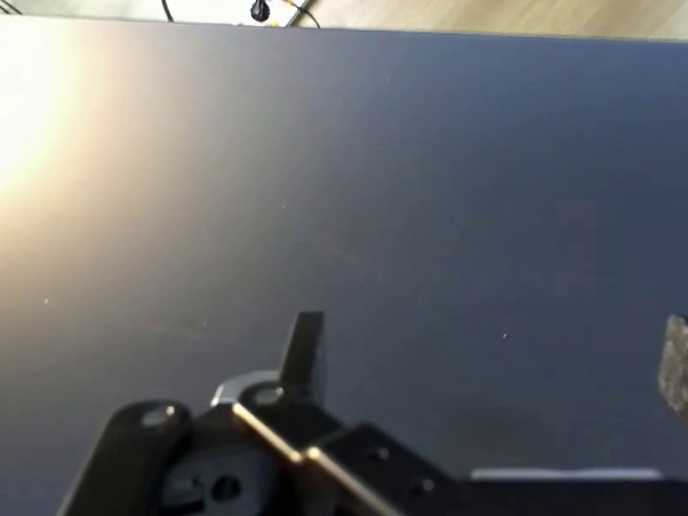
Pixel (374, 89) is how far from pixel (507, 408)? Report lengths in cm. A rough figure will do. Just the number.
26

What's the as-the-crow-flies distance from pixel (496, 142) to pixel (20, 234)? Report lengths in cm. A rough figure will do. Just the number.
39

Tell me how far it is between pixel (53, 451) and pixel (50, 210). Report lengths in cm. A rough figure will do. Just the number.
22

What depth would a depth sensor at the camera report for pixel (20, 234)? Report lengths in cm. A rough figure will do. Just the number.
53

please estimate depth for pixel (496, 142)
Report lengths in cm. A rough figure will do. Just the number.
43

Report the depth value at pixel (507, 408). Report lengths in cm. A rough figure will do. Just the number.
48

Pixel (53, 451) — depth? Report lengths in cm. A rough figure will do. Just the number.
58

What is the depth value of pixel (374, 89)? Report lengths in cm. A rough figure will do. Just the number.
44

